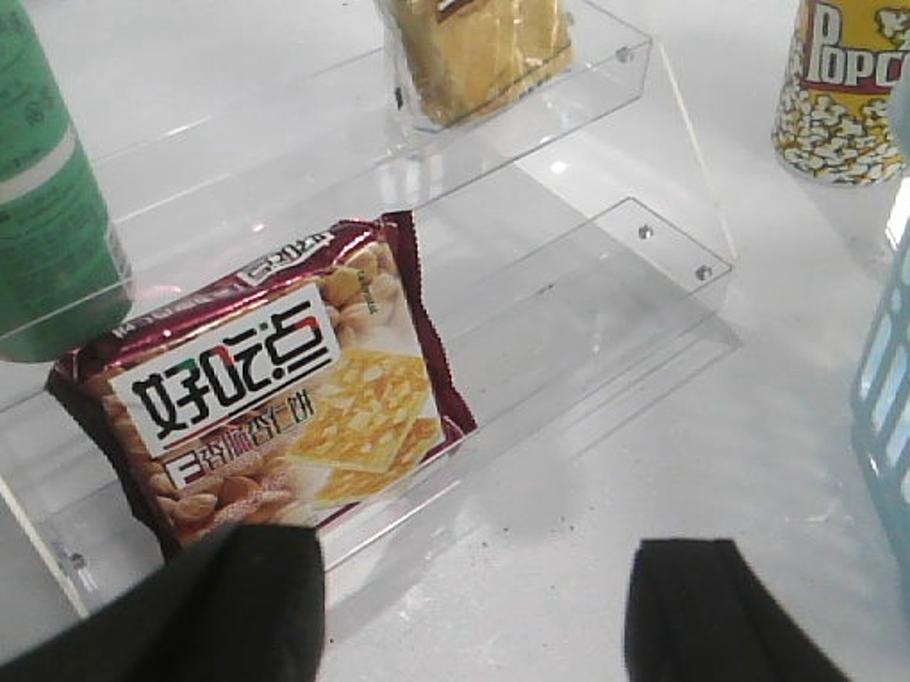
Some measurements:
| the brown-red printed packet at (273, 397) width | 0.133 m |
